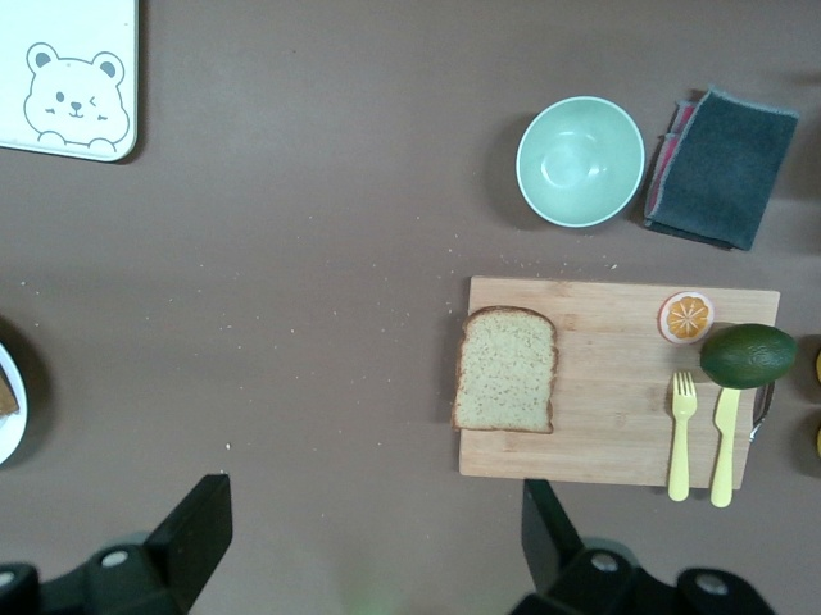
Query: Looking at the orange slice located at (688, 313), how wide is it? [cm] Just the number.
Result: 5.7
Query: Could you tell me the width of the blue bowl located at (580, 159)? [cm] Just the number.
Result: 11.8
